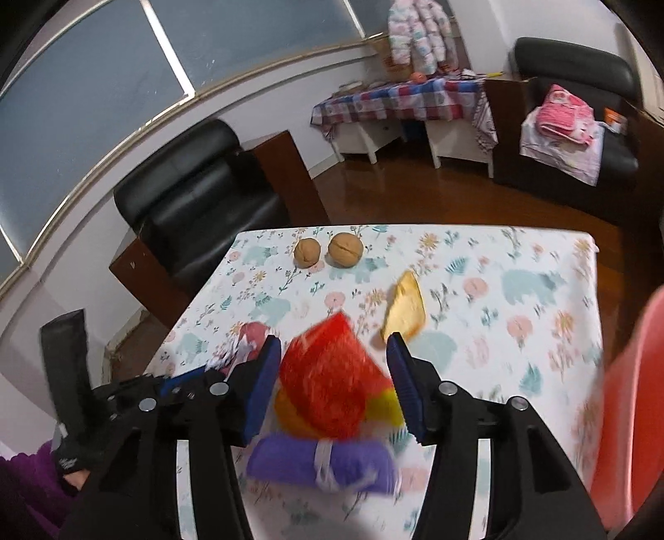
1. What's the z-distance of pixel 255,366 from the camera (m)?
0.093 m
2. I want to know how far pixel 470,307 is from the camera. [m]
0.199 m
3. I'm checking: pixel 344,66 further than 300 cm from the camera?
no
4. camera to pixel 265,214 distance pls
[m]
0.990 m
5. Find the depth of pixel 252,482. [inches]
6.0 in
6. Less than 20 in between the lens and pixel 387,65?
no
